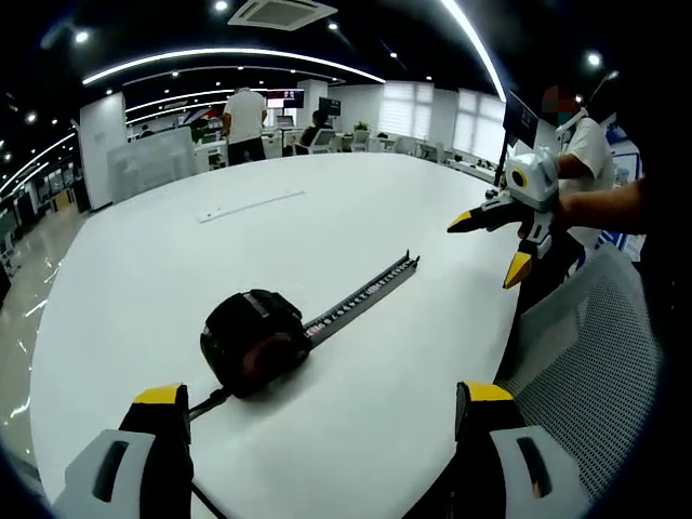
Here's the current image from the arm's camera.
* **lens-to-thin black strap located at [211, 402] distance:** 16.3 cm
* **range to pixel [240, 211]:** 48.8 cm
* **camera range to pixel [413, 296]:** 28.7 cm
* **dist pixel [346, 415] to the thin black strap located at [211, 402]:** 12.2 cm
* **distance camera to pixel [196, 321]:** 23.5 cm
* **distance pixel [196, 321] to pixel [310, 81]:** 710.9 cm
